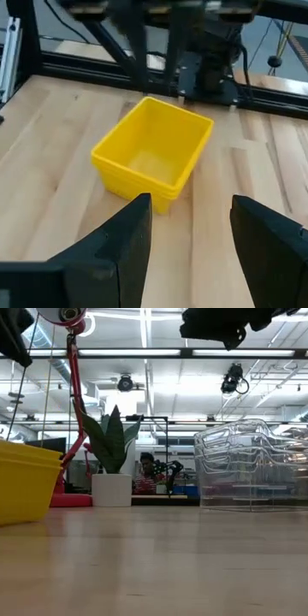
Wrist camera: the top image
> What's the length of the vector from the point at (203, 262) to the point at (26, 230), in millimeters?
I get 209 millimeters.
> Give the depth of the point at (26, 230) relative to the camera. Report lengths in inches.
Around 12.9 inches.
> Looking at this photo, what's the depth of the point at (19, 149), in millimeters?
That's 420 millimeters.
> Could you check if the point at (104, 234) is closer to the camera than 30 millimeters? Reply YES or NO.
NO.
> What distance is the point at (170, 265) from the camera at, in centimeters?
31.4 centimeters, roughly.
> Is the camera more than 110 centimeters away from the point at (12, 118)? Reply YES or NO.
NO.
